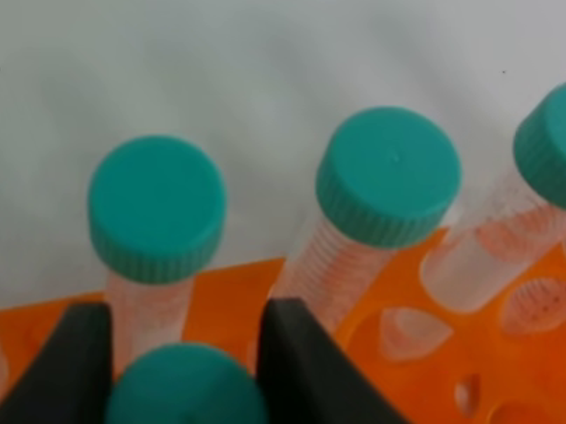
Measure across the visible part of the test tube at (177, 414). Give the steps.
Physical size ≈ 1.9 cm
Edge pixels: (105, 414), (265, 414)
Apparent size = 265 − 105 = 160 px
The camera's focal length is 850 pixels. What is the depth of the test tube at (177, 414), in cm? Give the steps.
Depth = focal length × physical size / apparent size = 850 × 1.9 / 160 = 10.1 cm
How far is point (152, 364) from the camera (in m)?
0.104
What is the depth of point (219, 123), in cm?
26.9
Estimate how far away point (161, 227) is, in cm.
11.6
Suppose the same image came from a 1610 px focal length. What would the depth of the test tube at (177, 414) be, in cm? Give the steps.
Depth = focal length × physical size / apparent size = 1610 × 1.9 / 160 = 19.1 cm
